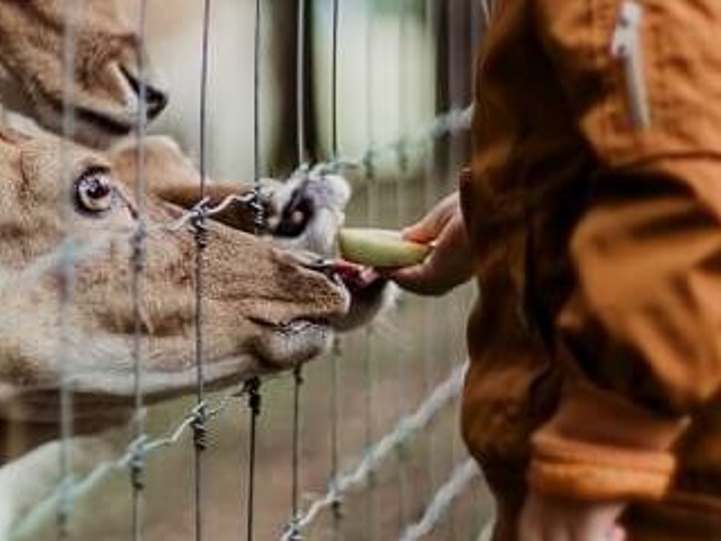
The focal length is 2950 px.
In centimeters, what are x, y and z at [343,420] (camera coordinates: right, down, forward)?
(-4, 38, 745)

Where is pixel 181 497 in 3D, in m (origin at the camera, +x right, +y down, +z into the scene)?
(-0.44, 0.55, 7.19)

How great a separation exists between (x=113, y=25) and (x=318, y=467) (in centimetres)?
322

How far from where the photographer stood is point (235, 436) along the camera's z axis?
7.59 metres

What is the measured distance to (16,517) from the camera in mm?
5590

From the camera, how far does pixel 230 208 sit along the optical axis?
11.2 ft

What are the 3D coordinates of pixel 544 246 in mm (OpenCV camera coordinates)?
(139, -18, 2282)

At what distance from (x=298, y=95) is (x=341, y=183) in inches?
4.7

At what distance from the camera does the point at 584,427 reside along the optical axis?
2.20 meters

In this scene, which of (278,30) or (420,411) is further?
(278,30)

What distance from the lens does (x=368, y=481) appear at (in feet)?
15.9

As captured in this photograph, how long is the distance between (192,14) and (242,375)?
458cm

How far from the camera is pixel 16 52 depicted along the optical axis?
3939 mm

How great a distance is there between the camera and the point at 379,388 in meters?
7.55

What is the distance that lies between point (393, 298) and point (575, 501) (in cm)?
122

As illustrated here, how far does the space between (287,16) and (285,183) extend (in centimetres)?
1036

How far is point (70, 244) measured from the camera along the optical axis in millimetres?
3275

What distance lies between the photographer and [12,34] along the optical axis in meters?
3.94

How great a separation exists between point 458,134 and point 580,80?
121 inches
